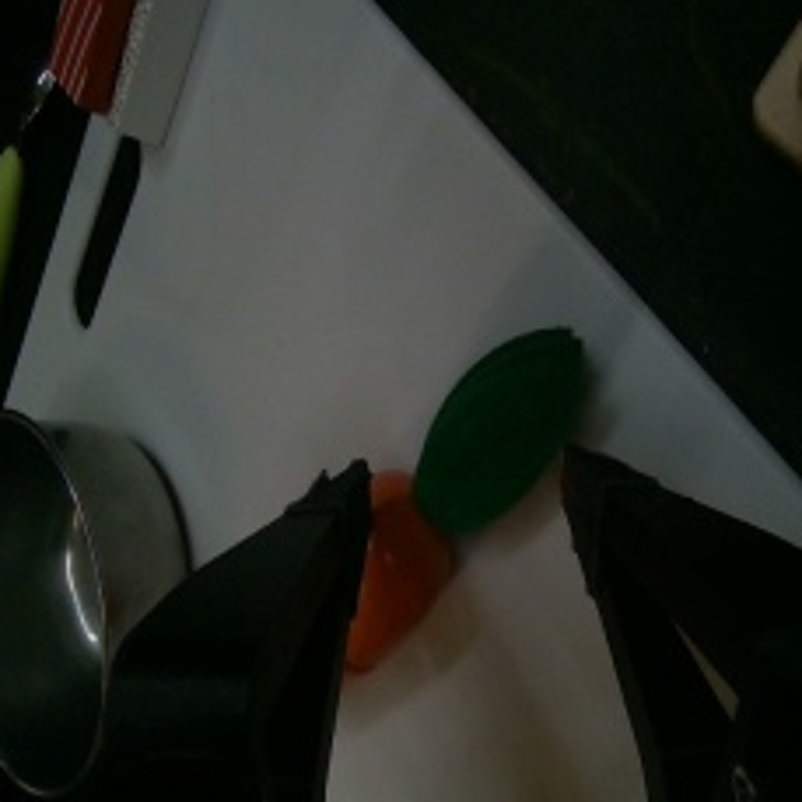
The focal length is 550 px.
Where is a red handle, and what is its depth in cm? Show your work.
Position in the image: (96, 47)
Opposite edges: (58, 25), (123, 40)
Apparent size = √((123 − 58)² + (40 − 25)²) = 67 px
Real size ≈ 2.6 cm
Distance from the camera = focal length × real size ÷ apparent size = 550 × 2.6 ÷ 67 = 21.3 cm
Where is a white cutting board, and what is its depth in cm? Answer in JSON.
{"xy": [306, 285], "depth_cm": 20.1}
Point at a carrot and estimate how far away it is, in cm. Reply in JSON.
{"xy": [397, 586], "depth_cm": 15.6}
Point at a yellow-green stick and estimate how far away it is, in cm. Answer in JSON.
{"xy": [8, 215], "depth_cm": 28.5}
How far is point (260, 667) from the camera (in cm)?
7.4
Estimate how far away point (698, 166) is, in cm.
14.2
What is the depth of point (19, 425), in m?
0.216
